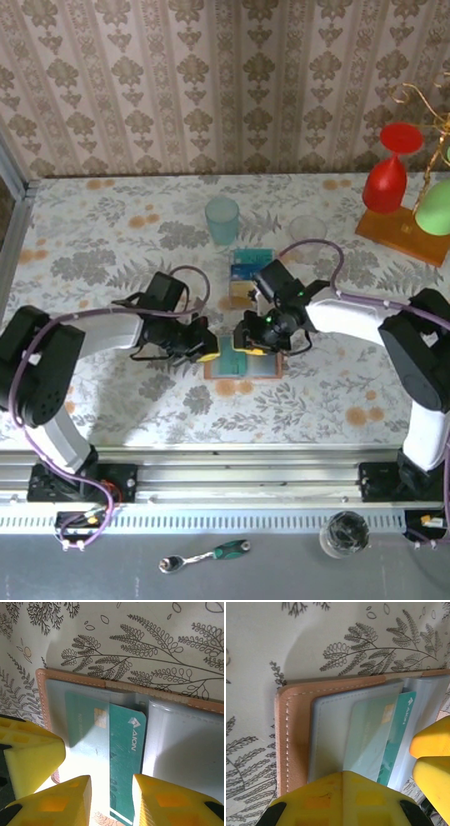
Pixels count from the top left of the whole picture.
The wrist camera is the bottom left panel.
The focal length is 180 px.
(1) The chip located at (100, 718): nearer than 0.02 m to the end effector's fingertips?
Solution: No.
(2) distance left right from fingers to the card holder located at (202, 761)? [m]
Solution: Right: 0.041 m.
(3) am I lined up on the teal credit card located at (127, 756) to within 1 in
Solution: Yes.
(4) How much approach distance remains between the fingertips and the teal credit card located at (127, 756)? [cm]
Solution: Approximately 1.4 cm.
